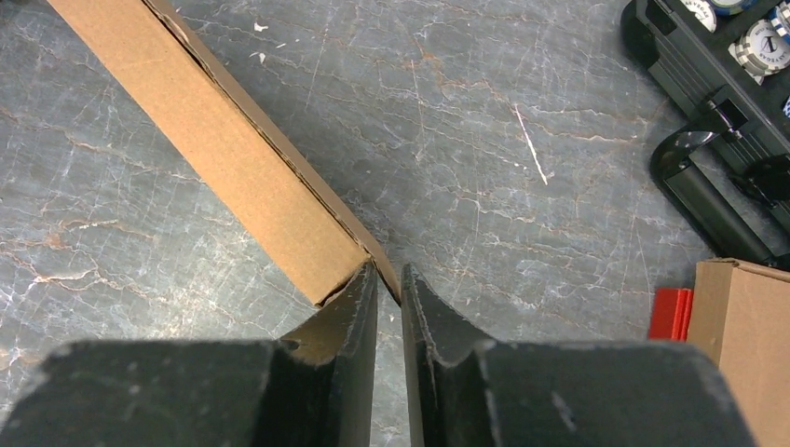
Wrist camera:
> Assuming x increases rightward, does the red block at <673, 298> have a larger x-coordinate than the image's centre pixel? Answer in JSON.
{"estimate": "yes"}
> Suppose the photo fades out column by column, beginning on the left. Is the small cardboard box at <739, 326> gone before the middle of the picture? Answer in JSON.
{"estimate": "no"}
